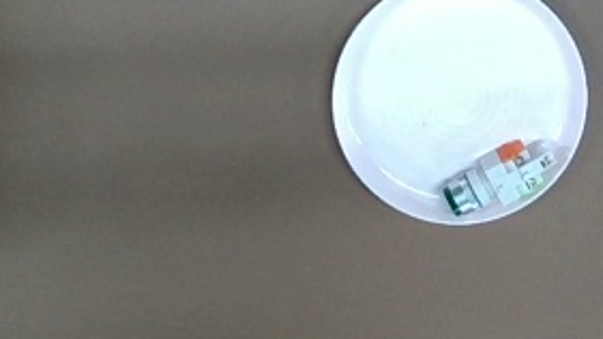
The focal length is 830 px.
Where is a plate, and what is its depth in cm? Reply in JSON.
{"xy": [460, 67], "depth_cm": 61.2}
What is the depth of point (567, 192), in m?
0.628
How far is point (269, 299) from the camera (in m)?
0.639
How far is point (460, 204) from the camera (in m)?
0.599
